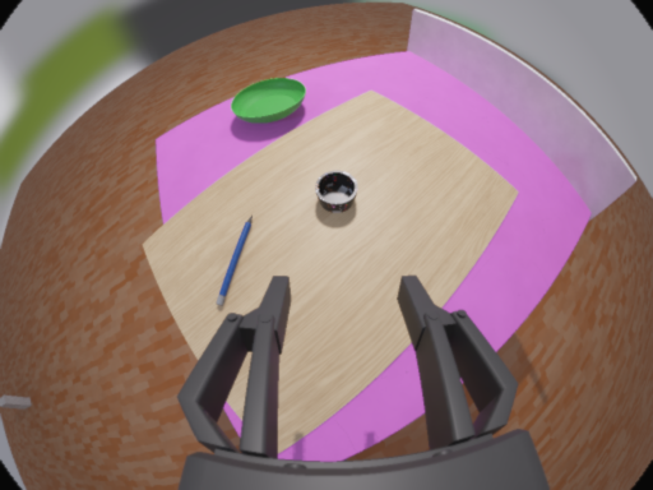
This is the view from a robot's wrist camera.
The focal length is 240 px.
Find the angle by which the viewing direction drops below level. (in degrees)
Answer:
Approx. 66 deg
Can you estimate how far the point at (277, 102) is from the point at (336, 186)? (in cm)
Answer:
Approx. 25.7 cm
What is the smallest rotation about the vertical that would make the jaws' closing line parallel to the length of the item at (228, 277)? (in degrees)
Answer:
Approx. 77 deg
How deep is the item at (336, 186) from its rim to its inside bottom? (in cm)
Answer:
Approx. 2.5 cm
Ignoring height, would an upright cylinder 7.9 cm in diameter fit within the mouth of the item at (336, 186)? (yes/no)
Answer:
No
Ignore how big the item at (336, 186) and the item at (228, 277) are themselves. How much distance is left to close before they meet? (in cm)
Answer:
Approx. 9.2 cm
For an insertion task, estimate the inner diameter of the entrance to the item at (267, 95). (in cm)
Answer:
Approx. 14.7 cm
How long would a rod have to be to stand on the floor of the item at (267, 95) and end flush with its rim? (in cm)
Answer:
Approx. 3.2 cm
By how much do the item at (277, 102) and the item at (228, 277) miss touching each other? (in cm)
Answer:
Approx. 18.4 cm
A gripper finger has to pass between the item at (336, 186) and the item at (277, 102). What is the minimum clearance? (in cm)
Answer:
Approx. 16.1 cm
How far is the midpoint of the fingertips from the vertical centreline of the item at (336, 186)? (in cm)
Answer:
Approx. 16.3 cm
